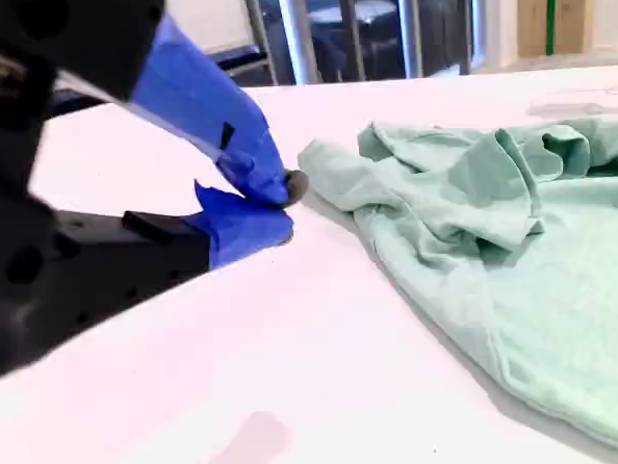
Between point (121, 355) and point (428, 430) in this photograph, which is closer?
point (428, 430)

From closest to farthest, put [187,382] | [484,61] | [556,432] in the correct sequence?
[556,432], [187,382], [484,61]

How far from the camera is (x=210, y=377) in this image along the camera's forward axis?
0.17 meters

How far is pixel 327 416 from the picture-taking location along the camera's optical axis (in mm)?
144

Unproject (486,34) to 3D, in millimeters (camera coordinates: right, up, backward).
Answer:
(1012, 1239, -2498)

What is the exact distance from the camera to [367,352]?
166 millimetres

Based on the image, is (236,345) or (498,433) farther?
(236,345)

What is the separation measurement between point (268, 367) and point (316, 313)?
35mm

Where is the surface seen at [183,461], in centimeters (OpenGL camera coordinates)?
(-3.7, -7.4, -14.1)

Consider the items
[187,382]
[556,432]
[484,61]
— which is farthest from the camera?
[484,61]

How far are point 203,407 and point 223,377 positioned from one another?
0.01m

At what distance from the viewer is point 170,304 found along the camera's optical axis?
0.739 feet

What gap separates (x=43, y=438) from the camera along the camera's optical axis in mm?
161

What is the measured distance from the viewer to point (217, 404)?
158 millimetres

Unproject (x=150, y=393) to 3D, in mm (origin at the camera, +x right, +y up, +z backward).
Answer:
(-56, -64, -169)

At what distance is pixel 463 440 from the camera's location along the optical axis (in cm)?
12.6

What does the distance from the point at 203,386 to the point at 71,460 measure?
0.04m

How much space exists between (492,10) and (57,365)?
2865 mm

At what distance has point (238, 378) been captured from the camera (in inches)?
6.59

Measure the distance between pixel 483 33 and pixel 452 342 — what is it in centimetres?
282.5

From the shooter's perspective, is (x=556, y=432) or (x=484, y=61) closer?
(x=556, y=432)

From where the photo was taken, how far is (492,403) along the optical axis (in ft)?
0.44
